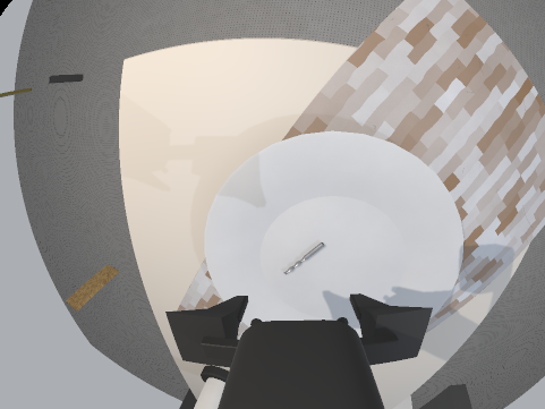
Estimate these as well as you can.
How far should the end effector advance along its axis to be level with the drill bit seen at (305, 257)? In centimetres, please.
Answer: around 7.5cm
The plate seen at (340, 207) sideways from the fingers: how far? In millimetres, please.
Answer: 35mm right
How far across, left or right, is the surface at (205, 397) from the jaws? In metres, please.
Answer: 0.168m left
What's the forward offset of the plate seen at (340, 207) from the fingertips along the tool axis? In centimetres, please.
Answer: around 6.4cm
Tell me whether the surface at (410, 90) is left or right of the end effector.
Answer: right
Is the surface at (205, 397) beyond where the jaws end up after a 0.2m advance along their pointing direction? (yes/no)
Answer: no
